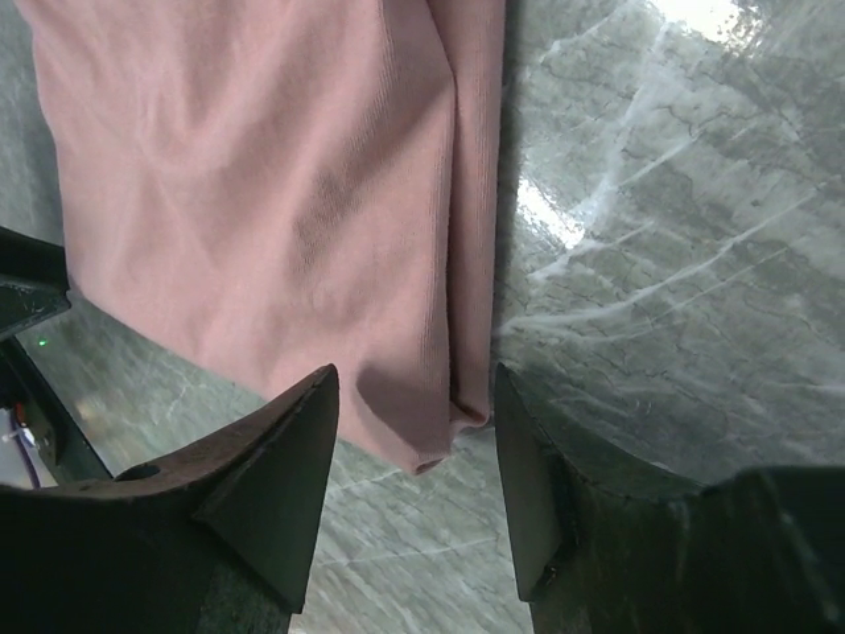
How far in the gripper's pointing direction does the pink cloth at (277,164) lie beyond the fingertips? Roughly is fine. 2 inches
State whether the pink cloth at (277,164) appears left or right of the gripper. left
